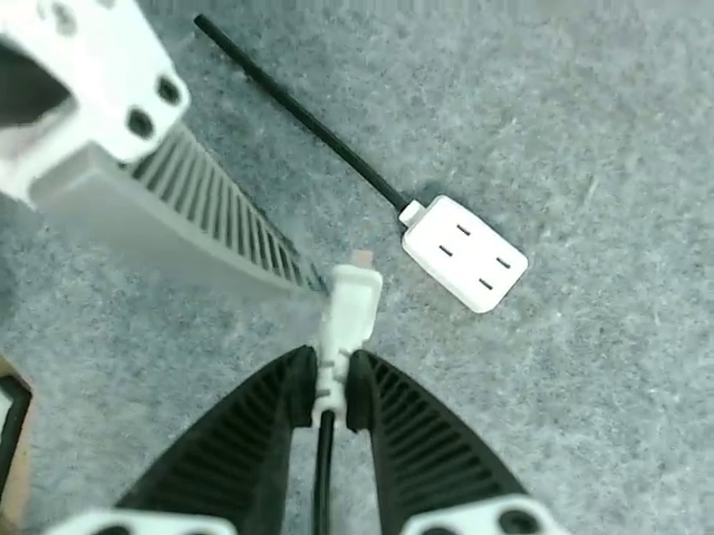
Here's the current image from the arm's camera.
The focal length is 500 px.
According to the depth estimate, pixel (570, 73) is 24.4 cm from the camera.
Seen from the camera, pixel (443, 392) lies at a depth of 22.4 cm.
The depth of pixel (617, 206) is 23.9 cm.
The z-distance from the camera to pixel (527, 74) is 24.3 cm.
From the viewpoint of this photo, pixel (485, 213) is 23.3 cm away.
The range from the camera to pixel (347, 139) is 23.3 cm.
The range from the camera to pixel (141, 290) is 22.0 cm.
